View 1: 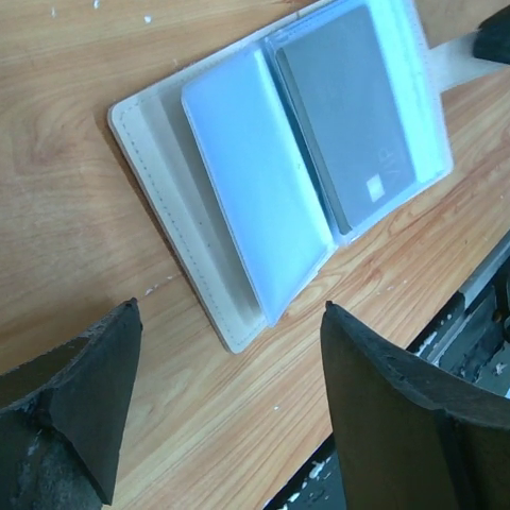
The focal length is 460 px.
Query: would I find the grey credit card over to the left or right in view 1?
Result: right
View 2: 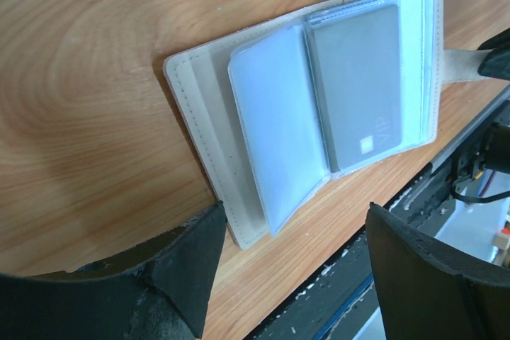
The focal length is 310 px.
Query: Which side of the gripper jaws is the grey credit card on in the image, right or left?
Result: right
